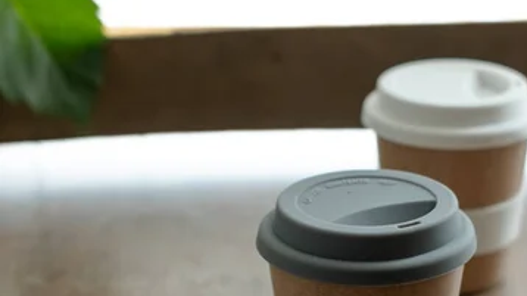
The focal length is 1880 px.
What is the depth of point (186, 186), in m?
1.17
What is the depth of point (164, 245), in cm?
107.6
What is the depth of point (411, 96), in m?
0.98
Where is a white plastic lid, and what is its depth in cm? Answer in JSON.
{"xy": [452, 105], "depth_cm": 97.0}
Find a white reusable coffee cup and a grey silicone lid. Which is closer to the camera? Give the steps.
White reusable coffee cup: pixel (462, 145), depth ≈ 96.9 cm
Grey silicone lid: pixel (367, 228), depth ≈ 81.8 cm
Comparison: 81.8 < 96.9
Closer to the camera: grey silicone lid
